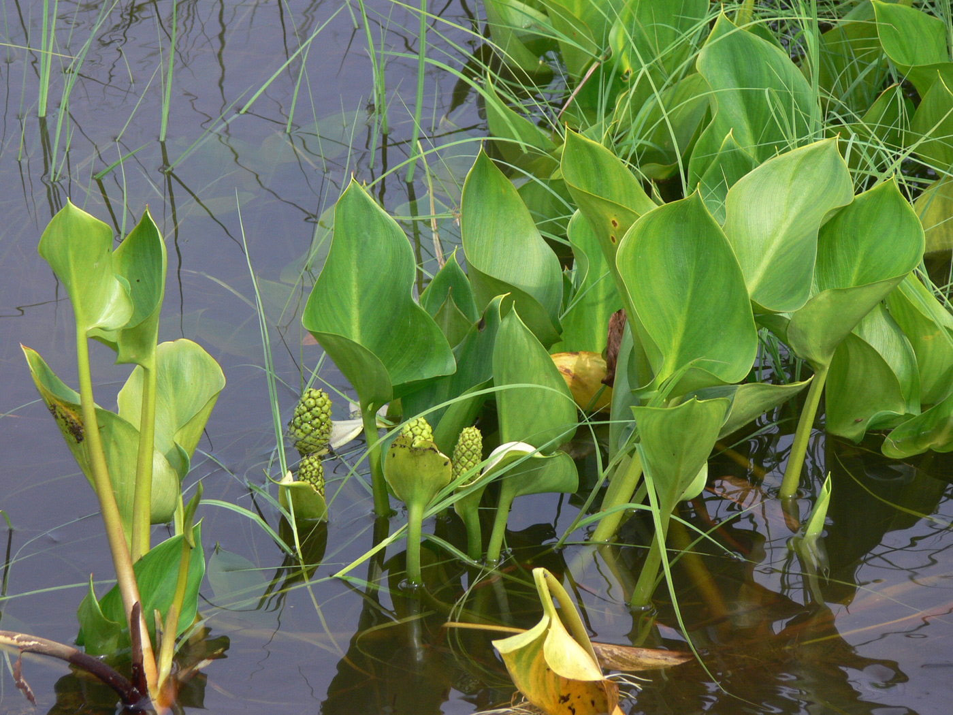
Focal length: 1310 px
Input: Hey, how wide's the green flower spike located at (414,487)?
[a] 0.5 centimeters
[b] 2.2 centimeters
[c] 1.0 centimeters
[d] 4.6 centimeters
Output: b
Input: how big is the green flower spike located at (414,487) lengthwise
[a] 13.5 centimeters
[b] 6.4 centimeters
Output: b
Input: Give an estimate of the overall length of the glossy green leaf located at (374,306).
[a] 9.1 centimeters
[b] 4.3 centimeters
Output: a
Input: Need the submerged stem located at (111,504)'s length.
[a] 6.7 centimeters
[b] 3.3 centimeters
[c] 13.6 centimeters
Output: c
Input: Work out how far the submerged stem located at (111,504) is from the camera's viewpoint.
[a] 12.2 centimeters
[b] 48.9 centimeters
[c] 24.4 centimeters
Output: b
